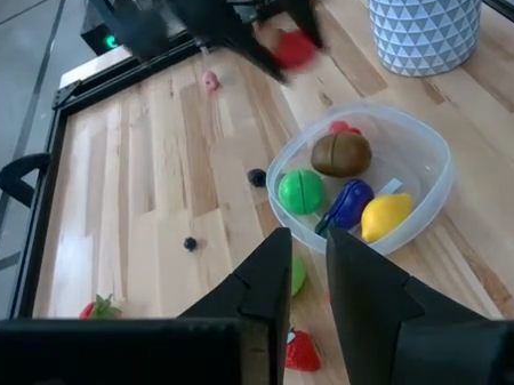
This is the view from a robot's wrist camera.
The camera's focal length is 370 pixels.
Query: You're trying to reach the white pot at (424, 15). Move left or right?
A: right B: left
Result: A
Query: Does the extended centerline of the gripper come within 3.9 cm of the green ball at (299, 185)?
A: No B: Yes
Result: A
Query: From where this photo was taken, how far away is the white pot at (424, 15)?
A: 40.7 cm B: 70.0 cm
Result: A
Query: Give the distance from the end effector fingertips to the strawberry at (303, 358).
A: 49.0 cm B: 98.7 cm C: 198.8 cm D: 24.3 cm
Result: D
Query: how far up or down should you move the gripper, in its own frame, to line up on the white pot at (424, 15)?
A: down by 9.1 cm B: up by 9.1 cm
Result: B
